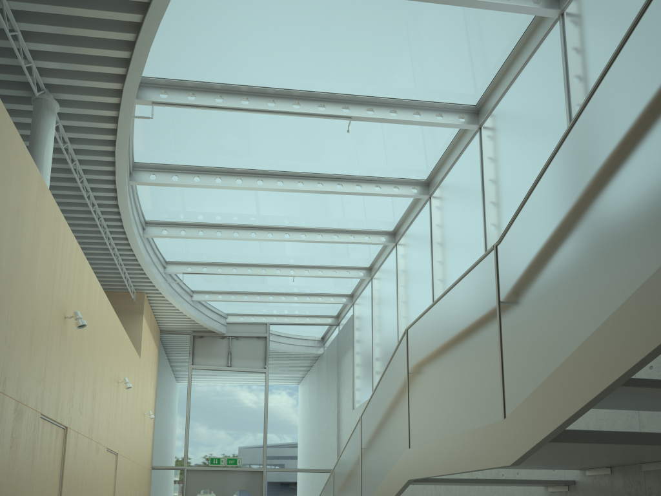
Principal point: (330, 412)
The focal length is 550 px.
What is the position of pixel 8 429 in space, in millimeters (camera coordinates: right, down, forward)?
(-2579, 135, 4395)

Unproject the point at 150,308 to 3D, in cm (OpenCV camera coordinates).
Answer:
(-402, -232, 1225)

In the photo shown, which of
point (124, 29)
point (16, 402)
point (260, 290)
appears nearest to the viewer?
point (16, 402)

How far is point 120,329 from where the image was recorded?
348 inches

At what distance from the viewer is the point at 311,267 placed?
11647 mm

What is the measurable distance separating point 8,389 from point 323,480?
1053 cm

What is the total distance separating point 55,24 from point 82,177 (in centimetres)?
242

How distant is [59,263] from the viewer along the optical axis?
218 inches

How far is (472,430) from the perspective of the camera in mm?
3256

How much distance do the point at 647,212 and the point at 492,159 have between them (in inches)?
205

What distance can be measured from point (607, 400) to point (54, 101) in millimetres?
5872

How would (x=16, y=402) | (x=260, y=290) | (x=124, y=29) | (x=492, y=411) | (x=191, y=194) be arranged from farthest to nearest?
(x=260, y=290) > (x=191, y=194) > (x=124, y=29) > (x=16, y=402) > (x=492, y=411)

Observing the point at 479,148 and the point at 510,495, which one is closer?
the point at 510,495

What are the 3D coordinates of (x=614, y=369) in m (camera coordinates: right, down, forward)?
(1.08, -0.16, 2.09)

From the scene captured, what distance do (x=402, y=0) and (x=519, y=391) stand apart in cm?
459

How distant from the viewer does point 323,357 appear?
49.1 ft

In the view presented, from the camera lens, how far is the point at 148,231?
9.36m

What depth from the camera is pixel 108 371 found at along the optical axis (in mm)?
8046

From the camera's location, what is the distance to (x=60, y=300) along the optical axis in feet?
18.4

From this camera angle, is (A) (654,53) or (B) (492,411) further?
(B) (492,411)

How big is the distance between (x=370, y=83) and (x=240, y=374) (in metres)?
9.02

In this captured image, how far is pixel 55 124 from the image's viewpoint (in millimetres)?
5546

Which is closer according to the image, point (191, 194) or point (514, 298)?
point (514, 298)
